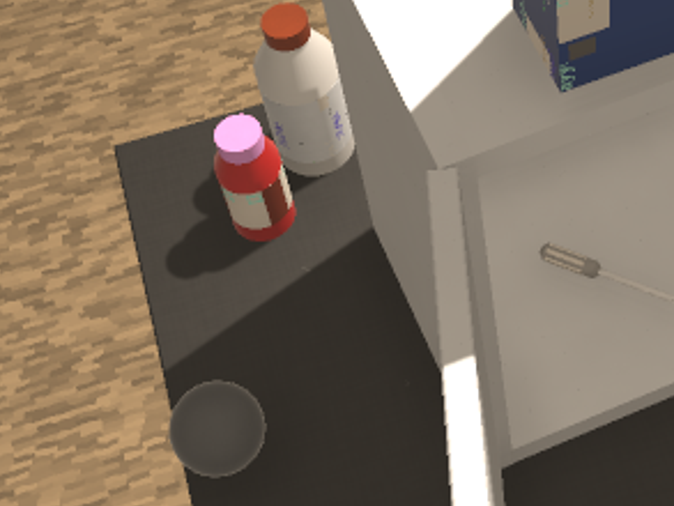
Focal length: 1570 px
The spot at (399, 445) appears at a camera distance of 38.0 inches.
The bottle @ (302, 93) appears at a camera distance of 40.0 inches.
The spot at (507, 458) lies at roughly 36.9 inches from the camera.
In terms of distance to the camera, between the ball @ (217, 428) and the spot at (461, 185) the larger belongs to the ball @ (217, 428).
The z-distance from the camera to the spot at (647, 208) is 39.9 inches.
